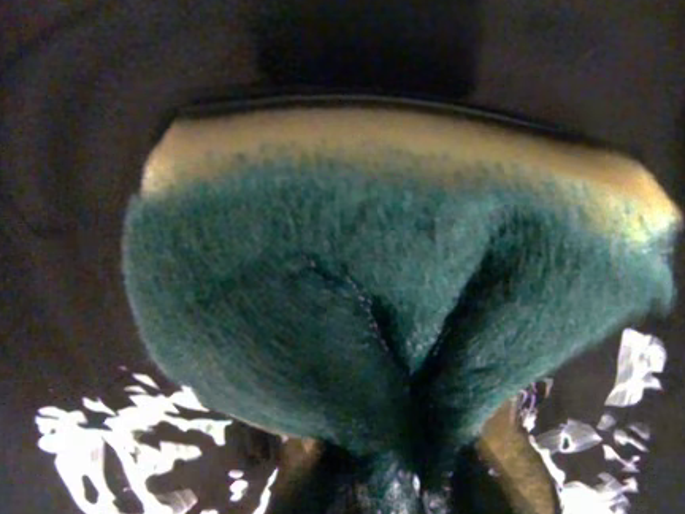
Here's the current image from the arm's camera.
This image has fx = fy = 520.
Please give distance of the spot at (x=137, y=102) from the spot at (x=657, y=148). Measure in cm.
9.0 cm
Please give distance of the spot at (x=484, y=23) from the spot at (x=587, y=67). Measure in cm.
1.9 cm
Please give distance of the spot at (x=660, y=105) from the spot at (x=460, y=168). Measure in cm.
4.3 cm
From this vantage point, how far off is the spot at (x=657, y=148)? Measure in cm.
8.6 cm
